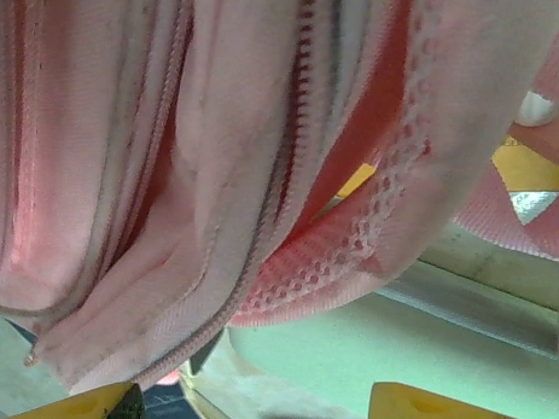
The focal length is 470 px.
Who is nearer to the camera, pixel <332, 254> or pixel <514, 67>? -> pixel <514, 67>
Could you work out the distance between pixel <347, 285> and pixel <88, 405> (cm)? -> 5.3 centimetres
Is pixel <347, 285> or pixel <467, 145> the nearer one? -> pixel <467, 145>
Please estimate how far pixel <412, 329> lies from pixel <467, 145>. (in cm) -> 10.8 centimetres
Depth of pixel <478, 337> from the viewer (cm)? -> 16.4 centimetres
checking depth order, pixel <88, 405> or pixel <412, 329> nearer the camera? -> pixel <88, 405>
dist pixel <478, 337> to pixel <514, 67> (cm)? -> 12.1 centimetres
